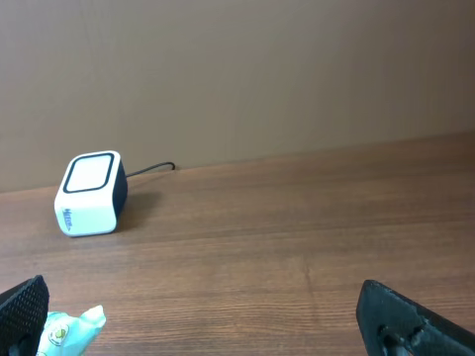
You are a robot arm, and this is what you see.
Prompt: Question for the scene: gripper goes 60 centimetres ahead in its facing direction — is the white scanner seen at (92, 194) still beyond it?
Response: no

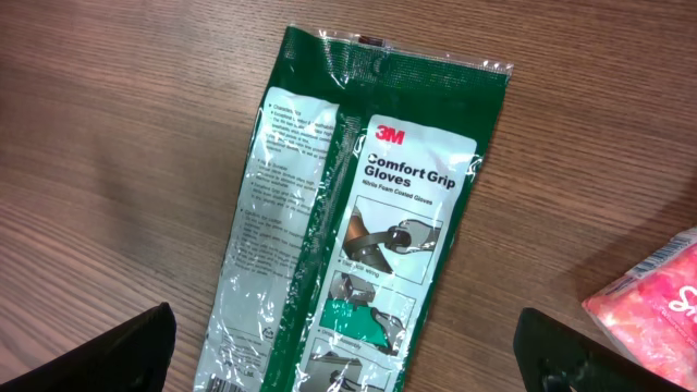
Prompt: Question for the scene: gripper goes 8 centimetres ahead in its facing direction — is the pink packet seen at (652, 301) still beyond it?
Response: no

